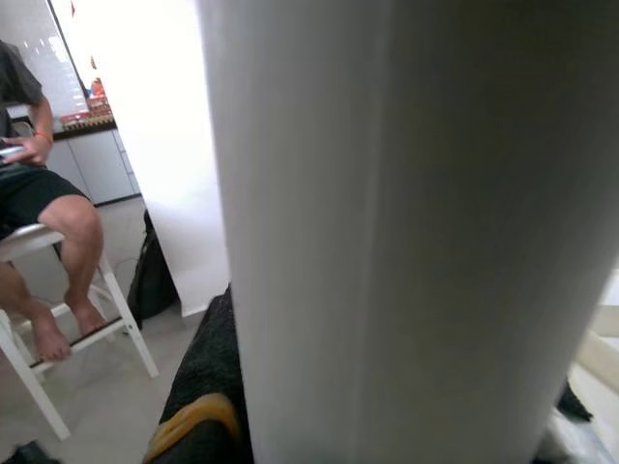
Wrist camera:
> Which lies at a shorter distance from the camera: the spot at pixel [371, 114] or the spot at pixel [225, 390]?
the spot at pixel [371, 114]
> Under 0.07m from the camera, the spot at pixel [615, 262]?
yes
> Can you tell how far the spot at pixel [271, 139] is from the camera, in m?
0.046m
> How much distance separates the camera from the spot at pixel [537, 130], in m?
0.041m
> How much distance separates the camera from the spot at pixel [552, 335], in m?
0.052m
